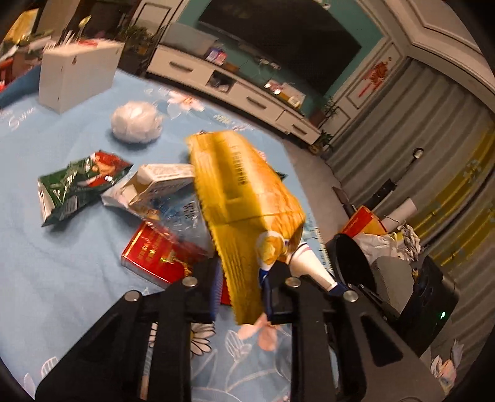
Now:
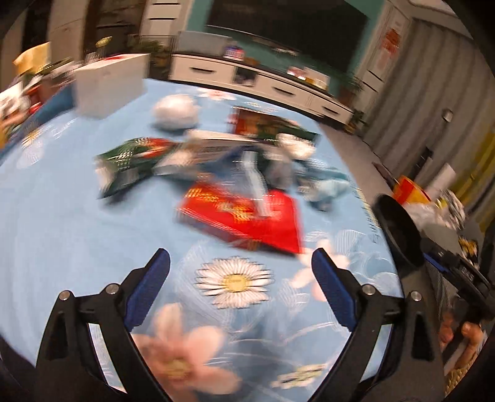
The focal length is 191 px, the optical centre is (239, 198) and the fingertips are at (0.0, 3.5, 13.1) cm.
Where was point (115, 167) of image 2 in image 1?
[52, 201]
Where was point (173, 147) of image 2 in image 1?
[123, 172]
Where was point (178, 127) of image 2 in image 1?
[135, 141]
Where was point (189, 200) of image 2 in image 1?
[133, 245]
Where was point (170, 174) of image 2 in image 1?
[117, 207]
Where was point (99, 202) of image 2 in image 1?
[39, 228]
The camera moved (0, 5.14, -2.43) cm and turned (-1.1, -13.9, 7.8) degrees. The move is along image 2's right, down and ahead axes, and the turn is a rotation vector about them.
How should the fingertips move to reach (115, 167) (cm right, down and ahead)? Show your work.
In image 1: (52, 201)
Lens distortion: too large to triangulate
Depth ≈ 17.3 cm
Right of the camera ≈ -13.6 cm
Down from the camera ≈ -3.4 cm
Offset = (right, down, depth) − fingertips = (-13.6, -3.4, 17.3) − (0.0, 3.5, 13.1) = (-13.6, -6.9, 4.2) cm
Between the fingers? no
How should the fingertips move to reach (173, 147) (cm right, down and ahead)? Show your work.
In image 1: (123, 172)
Lens distortion: noticeable, but triangulation still works here
With the camera's turn undone = (123, 172) rotated by (1.1, 13.9, -7.8) degrees = (177, 183)
Shift in y = 183 − 147 = 36 px
Pixels from centre = 183 − 198 = -15 px
Depth = (focal length × move down − pixels from centre × move ahead) / shift = (191 × 5.14 − (-15) × (-2.43)) / 36 = (981.74 − 36.45) / 36 = 945.29 / 36 = 26.3 cm
Right of the camera ≈ -9.9 cm
Down from the camera ≈ -7.5 cm
Offset = (right, down, depth) − fingertips = (-9.9, -7.5, 26.3) − (0.0, 3.5, 13.1) = (-9.9, -11.0, 13.2) cm
Between the fingers? no
